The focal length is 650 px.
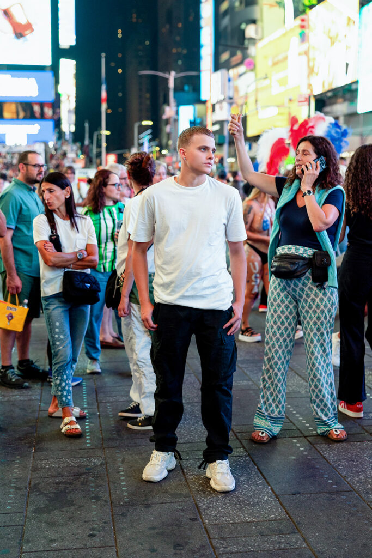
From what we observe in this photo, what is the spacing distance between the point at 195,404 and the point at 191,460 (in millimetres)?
1192

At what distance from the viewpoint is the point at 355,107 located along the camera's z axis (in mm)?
33250

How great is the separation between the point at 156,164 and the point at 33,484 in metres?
5.17

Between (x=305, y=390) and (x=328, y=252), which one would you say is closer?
(x=328, y=252)

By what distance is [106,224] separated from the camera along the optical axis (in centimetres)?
663

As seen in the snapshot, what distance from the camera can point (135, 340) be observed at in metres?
4.86

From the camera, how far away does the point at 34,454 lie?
434cm

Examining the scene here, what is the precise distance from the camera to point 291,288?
454 cm

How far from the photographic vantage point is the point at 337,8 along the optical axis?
31.5 metres

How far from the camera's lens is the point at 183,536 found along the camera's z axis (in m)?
3.25

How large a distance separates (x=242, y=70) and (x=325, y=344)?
210 ft

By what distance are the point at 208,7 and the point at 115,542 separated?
65237mm

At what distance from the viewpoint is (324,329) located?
448 centimetres

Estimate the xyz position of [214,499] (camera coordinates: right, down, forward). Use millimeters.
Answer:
(164, 1256, 3678)

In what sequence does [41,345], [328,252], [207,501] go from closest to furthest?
[207,501]
[328,252]
[41,345]

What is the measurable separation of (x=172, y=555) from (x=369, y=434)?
2.17 m

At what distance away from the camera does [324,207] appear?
4.39m

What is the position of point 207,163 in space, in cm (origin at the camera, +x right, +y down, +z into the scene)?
(12, -66, 367)

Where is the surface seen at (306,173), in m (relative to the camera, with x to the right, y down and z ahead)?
(0.81, -0.71, 4.35)

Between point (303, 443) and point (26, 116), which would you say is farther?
point (26, 116)

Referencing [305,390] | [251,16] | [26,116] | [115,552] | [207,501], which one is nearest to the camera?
[115,552]

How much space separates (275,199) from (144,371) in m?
3.57
